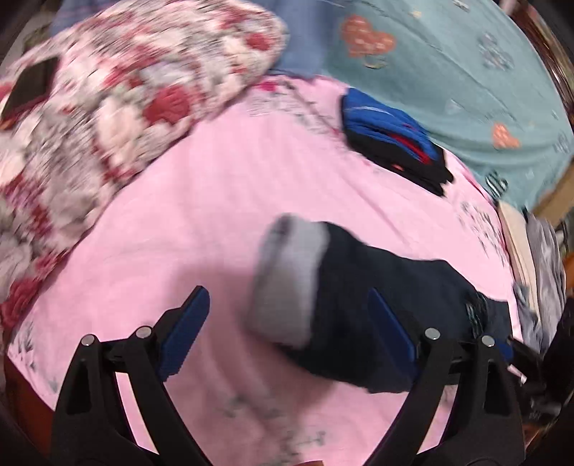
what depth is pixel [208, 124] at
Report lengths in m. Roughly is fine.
It's roughly 0.30 meters from the lens.
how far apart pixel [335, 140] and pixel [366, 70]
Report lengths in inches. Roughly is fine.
Best guess: 14 inches.
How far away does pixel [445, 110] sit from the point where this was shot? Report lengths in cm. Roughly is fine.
49 centimeters or so.
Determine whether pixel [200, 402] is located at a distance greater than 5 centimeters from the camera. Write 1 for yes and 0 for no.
1
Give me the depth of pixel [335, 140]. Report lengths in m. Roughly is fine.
About 0.39 meters.
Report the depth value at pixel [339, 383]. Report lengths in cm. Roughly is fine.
Looks like 15 centimeters.
